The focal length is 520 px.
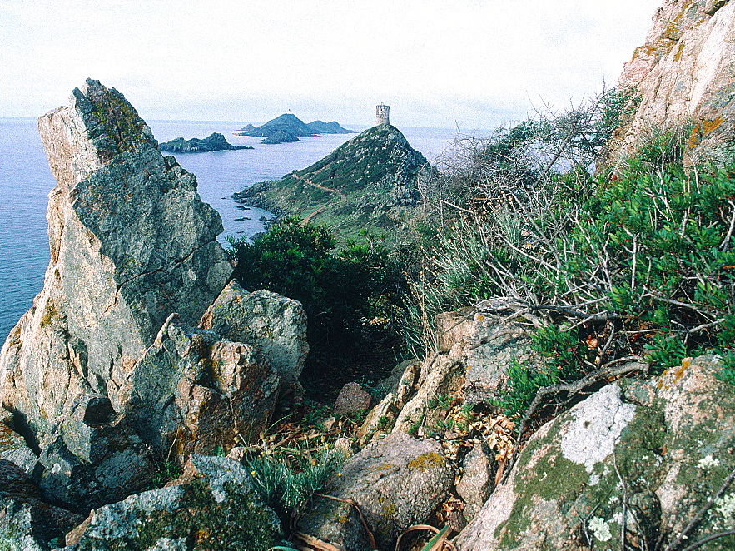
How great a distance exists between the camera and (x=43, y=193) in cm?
4099

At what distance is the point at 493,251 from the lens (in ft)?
23.6

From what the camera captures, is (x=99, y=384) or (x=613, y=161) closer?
(x=99, y=384)

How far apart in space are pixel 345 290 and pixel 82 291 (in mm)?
4604

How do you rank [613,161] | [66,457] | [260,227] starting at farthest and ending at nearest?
[260,227], [613,161], [66,457]

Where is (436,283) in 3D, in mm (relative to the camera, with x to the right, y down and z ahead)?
(1307, 148, 9829)

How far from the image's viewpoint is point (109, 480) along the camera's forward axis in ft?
18.9

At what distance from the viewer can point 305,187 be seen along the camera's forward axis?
48126mm

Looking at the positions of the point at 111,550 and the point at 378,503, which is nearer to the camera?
the point at 111,550

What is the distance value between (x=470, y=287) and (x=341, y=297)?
364cm

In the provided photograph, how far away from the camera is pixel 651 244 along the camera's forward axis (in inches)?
165

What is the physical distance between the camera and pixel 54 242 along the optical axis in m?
8.83

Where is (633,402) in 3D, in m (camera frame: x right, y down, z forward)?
(1.77, 0.84, 3.44)

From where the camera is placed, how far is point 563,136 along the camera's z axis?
12536 millimetres

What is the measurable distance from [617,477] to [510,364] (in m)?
1.94

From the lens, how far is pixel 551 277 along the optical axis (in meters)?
5.16

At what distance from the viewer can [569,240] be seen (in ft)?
19.0

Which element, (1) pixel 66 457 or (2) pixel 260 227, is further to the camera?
(2) pixel 260 227

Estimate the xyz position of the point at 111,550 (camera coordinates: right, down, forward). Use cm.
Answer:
(-165, 177, 335)

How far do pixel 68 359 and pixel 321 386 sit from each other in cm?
405

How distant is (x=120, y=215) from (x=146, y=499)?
5.37 meters

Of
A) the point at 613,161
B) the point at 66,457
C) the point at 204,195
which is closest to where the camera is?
the point at 66,457

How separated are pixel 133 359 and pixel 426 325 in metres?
4.40
